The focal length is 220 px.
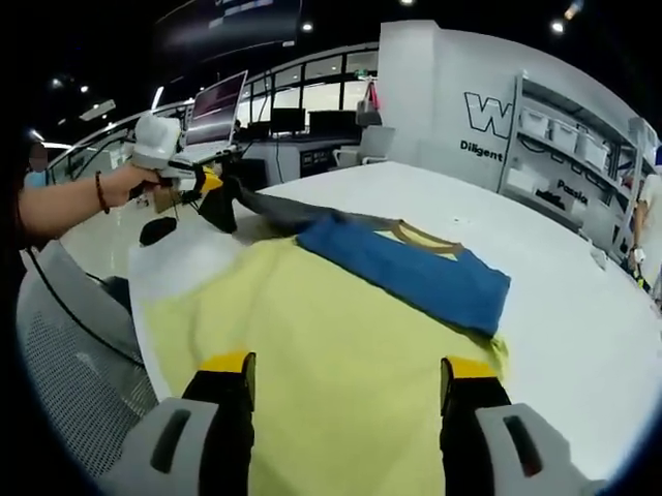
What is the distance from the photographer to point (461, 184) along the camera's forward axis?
81.6 centimetres

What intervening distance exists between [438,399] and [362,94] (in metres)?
3.906

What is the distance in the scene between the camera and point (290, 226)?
0.361 metres

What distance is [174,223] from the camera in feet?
1.208

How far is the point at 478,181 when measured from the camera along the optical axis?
83.22 inches

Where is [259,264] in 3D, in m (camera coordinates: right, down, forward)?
(-0.114, 0.008, 0.281)

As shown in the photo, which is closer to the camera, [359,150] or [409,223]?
[409,223]

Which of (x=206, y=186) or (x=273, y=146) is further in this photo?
(x=273, y=146)

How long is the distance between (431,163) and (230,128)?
1.007 m

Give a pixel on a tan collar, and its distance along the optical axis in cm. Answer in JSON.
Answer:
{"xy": [429, 240], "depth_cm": 36.3}

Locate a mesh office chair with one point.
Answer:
(62, 351)

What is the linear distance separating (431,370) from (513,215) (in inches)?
27.00

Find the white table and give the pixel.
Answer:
[579,310]

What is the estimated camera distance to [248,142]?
7.671 ft

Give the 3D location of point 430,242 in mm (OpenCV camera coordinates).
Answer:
(152, -28, 357)

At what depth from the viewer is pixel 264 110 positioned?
411.6 centimetres

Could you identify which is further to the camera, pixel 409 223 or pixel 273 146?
pixel 273 146

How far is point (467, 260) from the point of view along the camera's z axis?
0.310 metres

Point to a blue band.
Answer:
[414,271]

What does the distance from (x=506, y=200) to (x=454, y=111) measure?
1991 millimetres

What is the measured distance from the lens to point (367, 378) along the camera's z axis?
0.534 feet
